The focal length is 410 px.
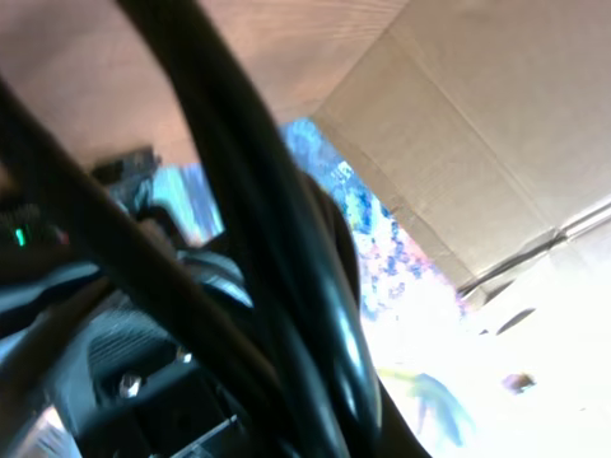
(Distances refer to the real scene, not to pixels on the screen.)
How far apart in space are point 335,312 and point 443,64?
655 mm

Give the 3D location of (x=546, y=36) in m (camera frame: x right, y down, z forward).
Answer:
(0.329, -0.263, 0.538)

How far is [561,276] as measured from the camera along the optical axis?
677 mm

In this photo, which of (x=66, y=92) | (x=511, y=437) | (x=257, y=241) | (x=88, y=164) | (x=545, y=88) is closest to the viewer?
(x=257, y=241)

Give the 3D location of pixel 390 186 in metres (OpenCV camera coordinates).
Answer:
(0.159, -0.080, 0.765)

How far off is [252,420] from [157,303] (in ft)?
0.077

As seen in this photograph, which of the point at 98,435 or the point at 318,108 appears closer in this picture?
the point at 98,435

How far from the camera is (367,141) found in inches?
29.48

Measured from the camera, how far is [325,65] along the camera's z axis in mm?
594

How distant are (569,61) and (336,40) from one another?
320 mm

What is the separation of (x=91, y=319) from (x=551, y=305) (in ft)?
2.592

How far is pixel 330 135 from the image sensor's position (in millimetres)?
783

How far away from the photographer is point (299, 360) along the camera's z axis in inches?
2.47

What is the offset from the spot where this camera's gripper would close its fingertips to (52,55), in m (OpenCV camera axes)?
(-0.153, -0.135, 0.156)

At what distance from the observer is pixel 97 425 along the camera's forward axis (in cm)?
14.8

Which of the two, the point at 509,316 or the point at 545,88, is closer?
the point at 545,88

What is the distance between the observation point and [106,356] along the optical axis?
148 millimetres

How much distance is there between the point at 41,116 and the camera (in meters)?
0.288

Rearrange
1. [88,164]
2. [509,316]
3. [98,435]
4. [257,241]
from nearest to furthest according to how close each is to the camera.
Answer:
[257,241]
[98,435]
[88,164]
[509,316]

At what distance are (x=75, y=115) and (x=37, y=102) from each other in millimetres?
36

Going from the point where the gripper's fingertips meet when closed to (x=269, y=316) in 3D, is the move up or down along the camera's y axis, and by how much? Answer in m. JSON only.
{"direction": "up", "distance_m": 0.021}

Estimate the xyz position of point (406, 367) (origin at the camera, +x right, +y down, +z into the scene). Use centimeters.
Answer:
(23.8, 32.3, 95.2)

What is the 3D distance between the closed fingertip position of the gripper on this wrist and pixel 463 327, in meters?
0.814

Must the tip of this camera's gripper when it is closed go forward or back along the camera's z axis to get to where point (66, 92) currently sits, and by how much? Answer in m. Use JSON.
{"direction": "forward", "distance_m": 0.189}

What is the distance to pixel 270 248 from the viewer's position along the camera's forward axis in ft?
0.200

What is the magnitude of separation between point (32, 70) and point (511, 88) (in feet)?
1.919

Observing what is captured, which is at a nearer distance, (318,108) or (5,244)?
(5,244)
